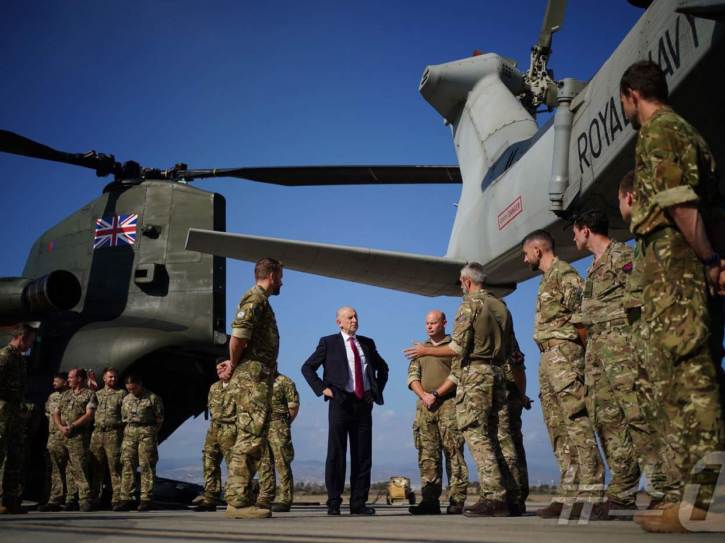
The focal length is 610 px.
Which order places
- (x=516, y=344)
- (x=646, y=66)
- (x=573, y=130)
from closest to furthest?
(x=646, y=66), (x=516, y=344), (x=573, y=130)

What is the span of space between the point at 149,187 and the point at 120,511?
18.1 feet

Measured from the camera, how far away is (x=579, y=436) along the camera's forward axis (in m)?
3.69

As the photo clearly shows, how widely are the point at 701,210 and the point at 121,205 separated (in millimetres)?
9630

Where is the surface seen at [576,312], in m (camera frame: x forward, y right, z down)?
(3.83, 1.36, 0.26)

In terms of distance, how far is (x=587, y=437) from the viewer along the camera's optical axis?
368 centimetres

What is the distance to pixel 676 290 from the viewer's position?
7.14ft

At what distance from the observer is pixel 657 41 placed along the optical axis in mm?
4923

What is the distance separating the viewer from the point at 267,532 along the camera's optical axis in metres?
2.56

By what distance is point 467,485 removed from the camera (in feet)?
18.3

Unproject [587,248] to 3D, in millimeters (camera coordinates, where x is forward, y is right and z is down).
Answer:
(3766, 1400, -145)

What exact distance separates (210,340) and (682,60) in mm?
7097

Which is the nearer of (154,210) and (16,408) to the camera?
(16,408)

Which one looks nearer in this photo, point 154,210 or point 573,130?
point 573,130

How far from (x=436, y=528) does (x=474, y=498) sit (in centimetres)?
883

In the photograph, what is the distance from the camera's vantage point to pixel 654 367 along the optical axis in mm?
2239

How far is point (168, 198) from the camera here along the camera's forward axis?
397 inches

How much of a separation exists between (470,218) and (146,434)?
5.59 meters

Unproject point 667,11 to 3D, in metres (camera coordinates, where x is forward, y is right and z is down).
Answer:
(4.73, 2.40, -2.05)

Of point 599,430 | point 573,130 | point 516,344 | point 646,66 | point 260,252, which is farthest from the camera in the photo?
point 260,252

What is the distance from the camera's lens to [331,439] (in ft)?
17.6

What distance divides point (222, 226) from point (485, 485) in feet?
23.3

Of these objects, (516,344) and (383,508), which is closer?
(516,344)
